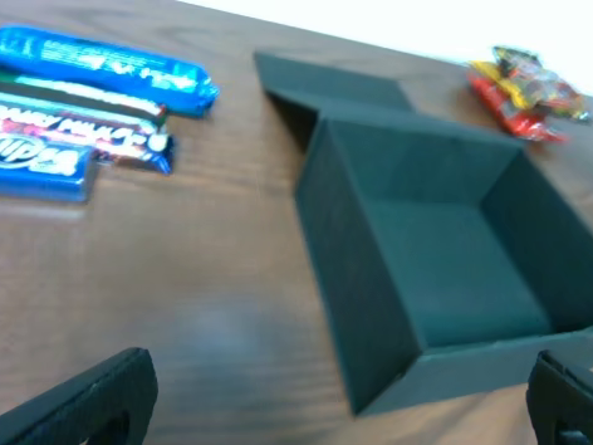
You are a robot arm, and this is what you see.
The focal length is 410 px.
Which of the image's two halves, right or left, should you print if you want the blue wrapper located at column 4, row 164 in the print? left
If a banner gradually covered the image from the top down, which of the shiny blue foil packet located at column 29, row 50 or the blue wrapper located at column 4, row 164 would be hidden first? the shiny blue foil packet
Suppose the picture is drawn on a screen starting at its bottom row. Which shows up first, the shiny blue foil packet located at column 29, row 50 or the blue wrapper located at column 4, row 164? the blue wrapper
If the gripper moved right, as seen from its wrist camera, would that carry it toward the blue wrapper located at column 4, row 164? no
